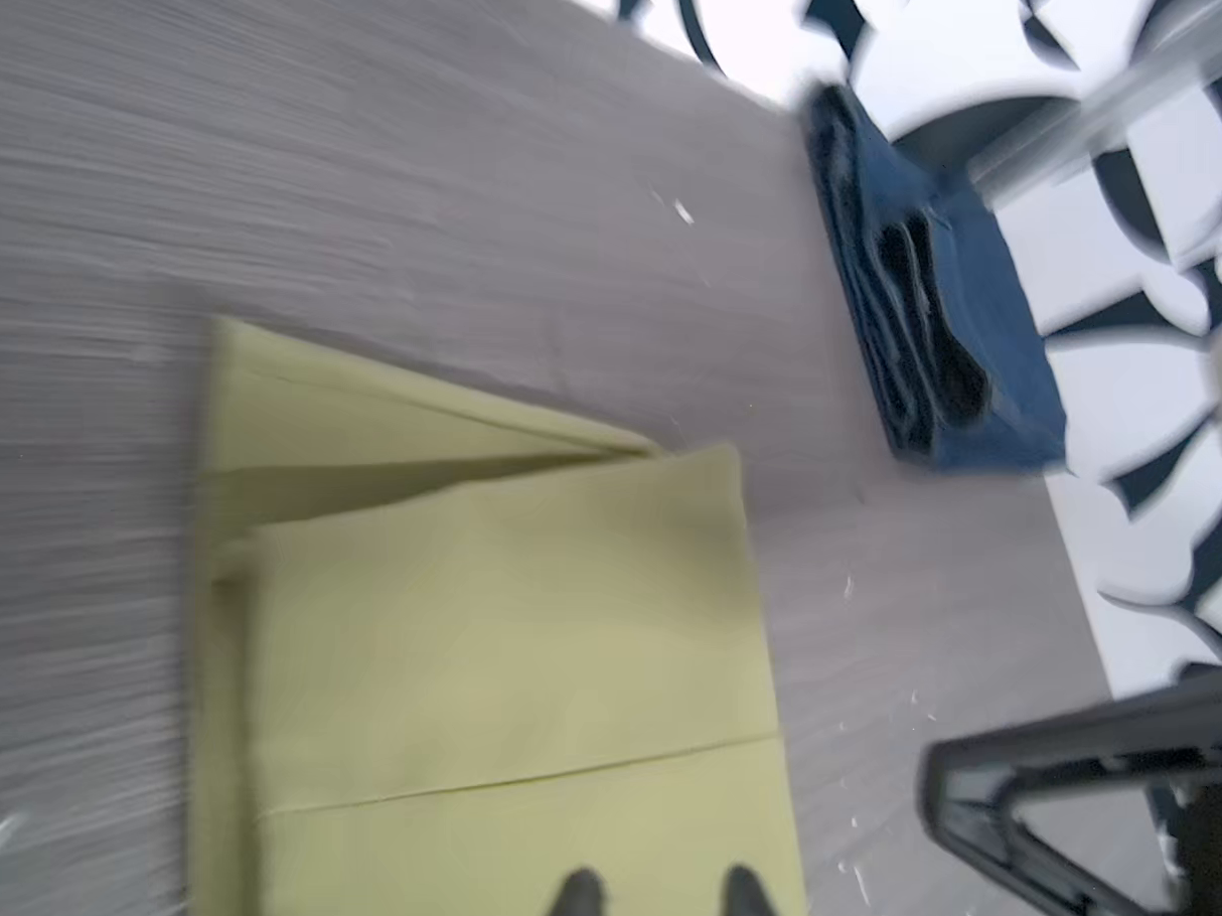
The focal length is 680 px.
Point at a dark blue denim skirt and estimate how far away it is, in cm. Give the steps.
Position in the image: (938, 346)
Opposite edges: (887, 138), (990, 473)
Size in pixels = sqrt((990 - 887)^2 + (473 - 138)^2) = 350 px
Real size ≈ 25.8 cm
Depth = focal length * real size / size in pixels = 680 * 25.8 / 350 = 50.1 cm
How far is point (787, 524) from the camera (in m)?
0.353
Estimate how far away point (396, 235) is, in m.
0.254
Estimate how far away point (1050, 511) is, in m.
0.584
